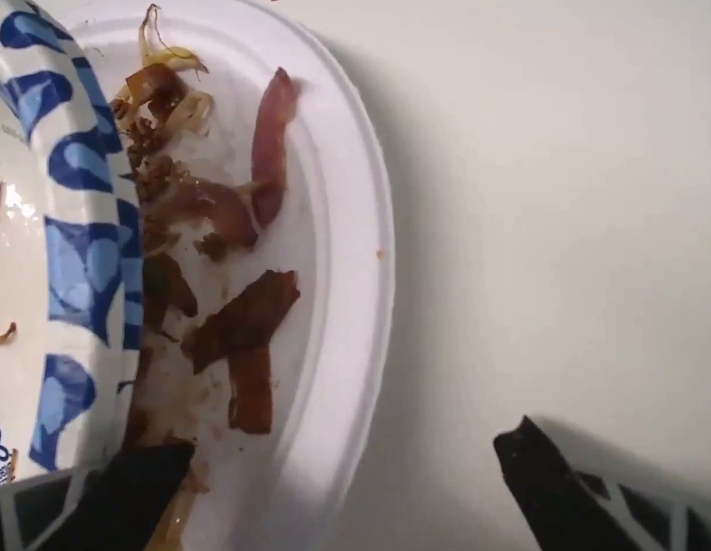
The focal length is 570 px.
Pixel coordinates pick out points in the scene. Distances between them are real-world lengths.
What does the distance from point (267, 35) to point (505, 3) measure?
0.253ft

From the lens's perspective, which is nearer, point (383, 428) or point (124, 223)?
point (124, 223)

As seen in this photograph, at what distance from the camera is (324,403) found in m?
0.118

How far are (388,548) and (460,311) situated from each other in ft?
0.194

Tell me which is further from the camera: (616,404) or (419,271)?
(419,271)

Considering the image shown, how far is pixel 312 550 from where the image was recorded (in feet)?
0.349

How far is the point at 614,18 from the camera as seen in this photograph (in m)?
0.167

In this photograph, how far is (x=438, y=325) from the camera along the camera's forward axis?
142mm

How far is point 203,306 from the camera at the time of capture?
159 mm

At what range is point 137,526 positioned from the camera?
9.4 cm

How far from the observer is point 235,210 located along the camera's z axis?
0.166 meters

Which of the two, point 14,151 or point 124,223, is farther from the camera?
point 14,151

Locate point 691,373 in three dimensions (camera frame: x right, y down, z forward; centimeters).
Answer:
(7.5, 2.1, 12.2)

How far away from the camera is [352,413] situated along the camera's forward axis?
115mm

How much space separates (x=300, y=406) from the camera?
0.122 metres

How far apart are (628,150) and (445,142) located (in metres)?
0.049

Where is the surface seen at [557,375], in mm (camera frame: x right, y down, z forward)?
(47, 23, 129)

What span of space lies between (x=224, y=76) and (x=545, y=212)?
0.111 m

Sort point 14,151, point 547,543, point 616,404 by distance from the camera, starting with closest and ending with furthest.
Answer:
1. point 547,543
2. point 616,404
3. point 14,151

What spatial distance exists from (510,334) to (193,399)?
0.275 ft

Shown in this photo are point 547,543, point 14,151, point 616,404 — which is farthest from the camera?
point 14,151

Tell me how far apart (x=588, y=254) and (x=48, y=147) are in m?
0.121

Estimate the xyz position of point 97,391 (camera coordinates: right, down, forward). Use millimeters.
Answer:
(-44, 20, 94)
